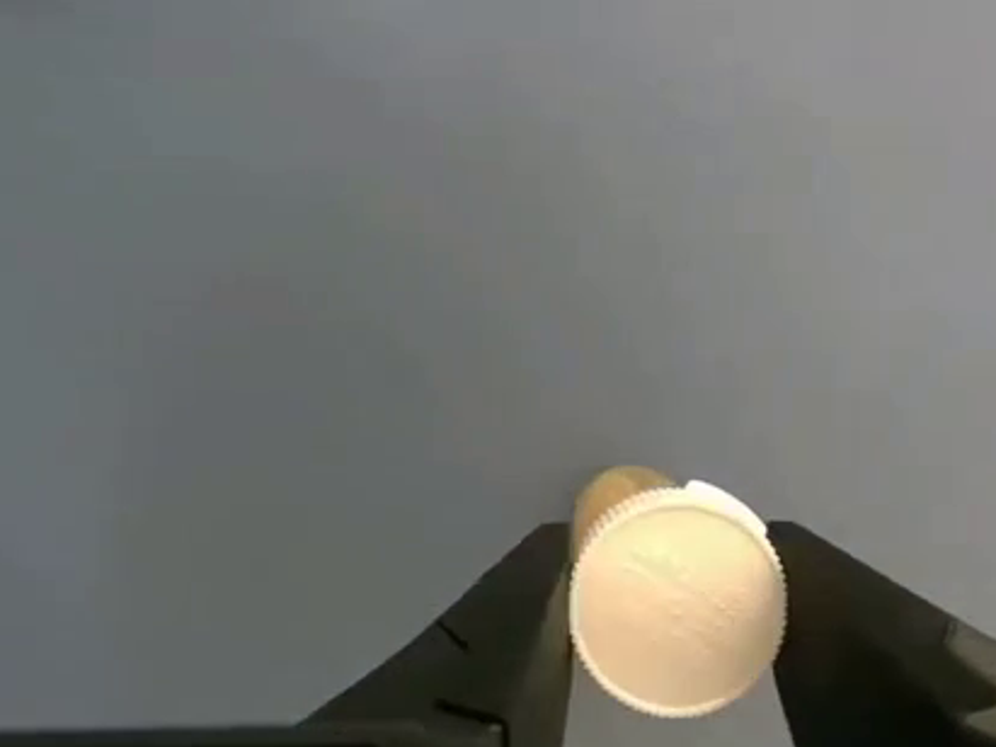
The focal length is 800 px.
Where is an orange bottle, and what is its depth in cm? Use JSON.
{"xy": [674, 595], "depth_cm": 8.9}
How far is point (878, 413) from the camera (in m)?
0.164
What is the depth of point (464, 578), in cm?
15.2
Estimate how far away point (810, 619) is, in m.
0.088
